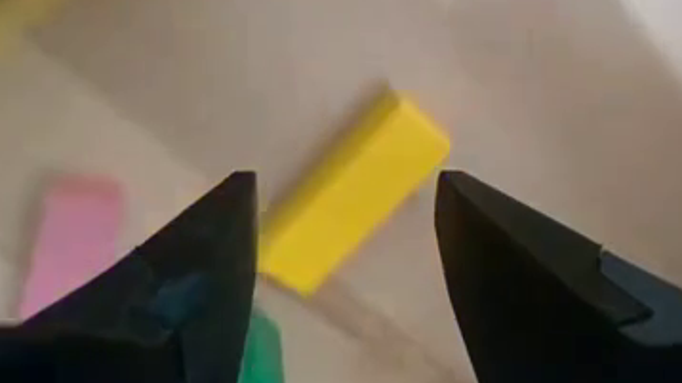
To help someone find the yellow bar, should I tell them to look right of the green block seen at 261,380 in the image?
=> Yes
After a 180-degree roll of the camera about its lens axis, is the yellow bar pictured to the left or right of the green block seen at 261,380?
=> Left
